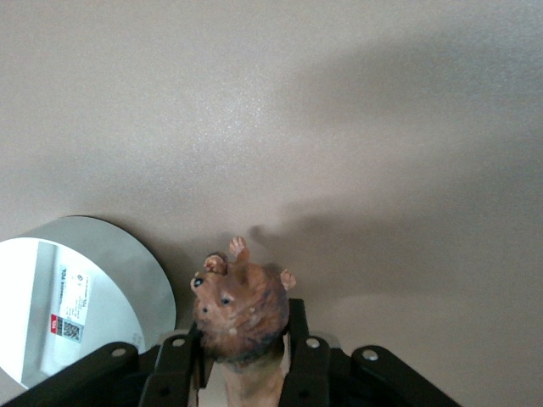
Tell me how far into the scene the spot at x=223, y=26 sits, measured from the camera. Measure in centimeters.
16.2 cm.

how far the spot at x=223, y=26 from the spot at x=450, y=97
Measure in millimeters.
115 mm.

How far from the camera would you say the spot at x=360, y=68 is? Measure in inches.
6.2 in.

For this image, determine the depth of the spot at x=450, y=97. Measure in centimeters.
15.4 cm.

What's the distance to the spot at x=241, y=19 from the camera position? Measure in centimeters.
16.0 cm.

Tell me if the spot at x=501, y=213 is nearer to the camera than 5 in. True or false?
False.

